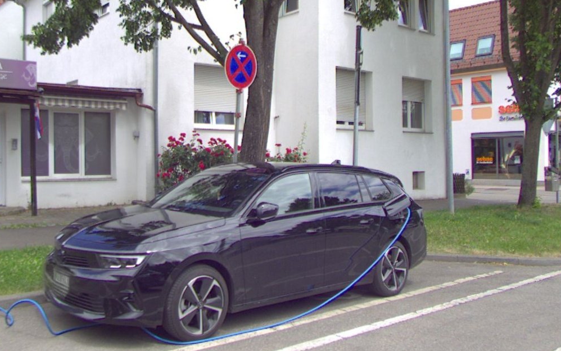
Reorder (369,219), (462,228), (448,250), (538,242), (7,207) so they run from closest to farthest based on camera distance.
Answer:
(369,219)
(448,250)
(538,242)
(7,207)
(462,228)

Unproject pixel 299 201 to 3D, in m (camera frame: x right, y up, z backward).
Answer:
(0.20, -0.28, -6.33)

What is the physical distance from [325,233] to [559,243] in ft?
20.6

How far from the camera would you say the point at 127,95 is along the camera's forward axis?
13.7 metres

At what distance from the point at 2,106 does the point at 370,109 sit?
1061cm

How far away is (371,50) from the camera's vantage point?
17140 millimetres

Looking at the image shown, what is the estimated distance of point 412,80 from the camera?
19.3 metres

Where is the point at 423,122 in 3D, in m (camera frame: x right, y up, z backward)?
(4.72, 1.73, -19.98)

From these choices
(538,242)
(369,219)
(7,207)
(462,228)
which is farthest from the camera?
(462,228)

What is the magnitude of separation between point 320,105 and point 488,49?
2447 centimetres

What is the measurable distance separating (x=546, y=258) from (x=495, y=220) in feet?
15.0

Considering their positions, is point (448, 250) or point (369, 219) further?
point (448, 250)

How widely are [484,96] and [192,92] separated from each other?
26.3m

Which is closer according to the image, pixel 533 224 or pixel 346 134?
pixel 533 224

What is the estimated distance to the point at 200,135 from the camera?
14837 mm

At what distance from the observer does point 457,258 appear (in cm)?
901

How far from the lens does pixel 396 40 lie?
18041 millimetres

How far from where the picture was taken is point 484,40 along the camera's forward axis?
122 ft

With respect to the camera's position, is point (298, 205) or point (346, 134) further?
point (346, 134)

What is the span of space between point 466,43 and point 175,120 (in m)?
28.0

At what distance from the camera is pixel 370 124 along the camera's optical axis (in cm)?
1754

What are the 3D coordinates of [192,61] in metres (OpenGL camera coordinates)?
(-2.35, 2.92, -14.63)

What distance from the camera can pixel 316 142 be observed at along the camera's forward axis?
1573 centimetres
